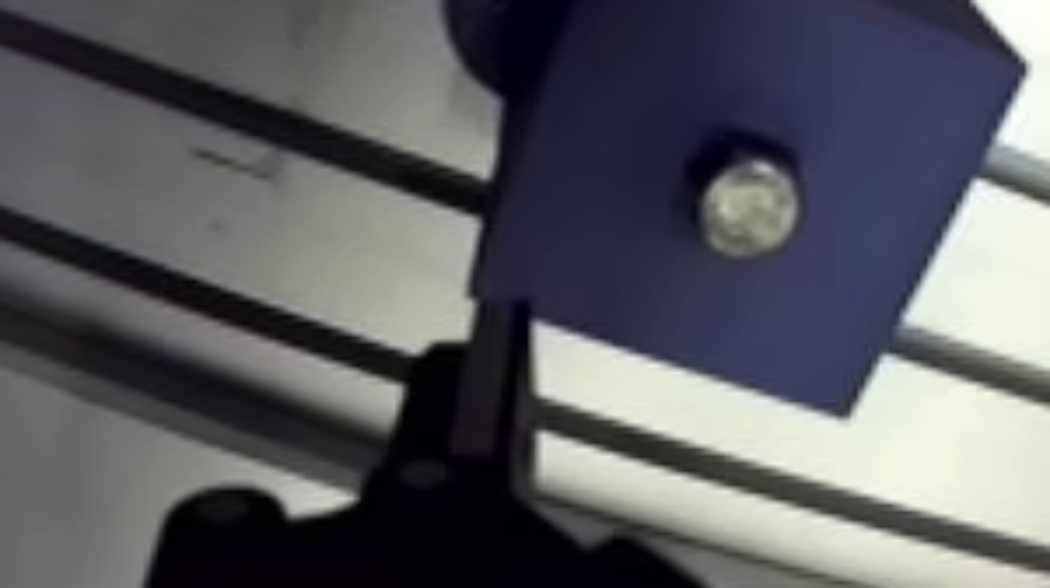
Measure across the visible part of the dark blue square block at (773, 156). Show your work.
Actual size: about 7.5 cm
Edge pixels: (538, 62), (944, 225)
Size in the image = sqrt((944 - 538)^2 + (225 - 62)^2) = 437 px
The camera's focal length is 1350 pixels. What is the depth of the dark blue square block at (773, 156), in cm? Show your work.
Depth = focal length * actual size / size in the image = 1350 * 7.5 / 437 = 23.2 cm
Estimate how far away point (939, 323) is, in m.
0.32
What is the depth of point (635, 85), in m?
0.22
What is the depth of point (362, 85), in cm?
29.3
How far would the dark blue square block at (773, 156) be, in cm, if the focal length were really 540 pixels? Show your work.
Depth = focal length * actual size / size in the image = 540 * 7.5 / 437 = 9.3 cm
